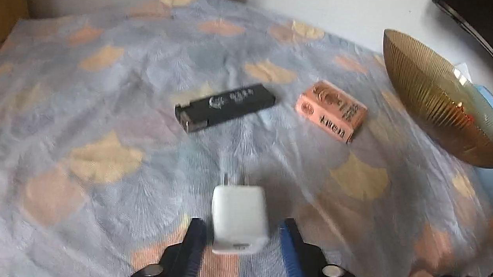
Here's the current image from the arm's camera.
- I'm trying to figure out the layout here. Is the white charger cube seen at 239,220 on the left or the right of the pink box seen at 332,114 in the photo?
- left
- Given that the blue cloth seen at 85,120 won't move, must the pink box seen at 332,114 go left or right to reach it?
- left
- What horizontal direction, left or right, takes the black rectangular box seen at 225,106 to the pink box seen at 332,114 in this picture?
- right
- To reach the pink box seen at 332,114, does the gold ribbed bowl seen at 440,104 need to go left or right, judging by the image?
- left
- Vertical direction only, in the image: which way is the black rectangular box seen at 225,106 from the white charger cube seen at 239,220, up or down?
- up
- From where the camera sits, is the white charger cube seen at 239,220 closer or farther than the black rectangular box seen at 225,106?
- closer
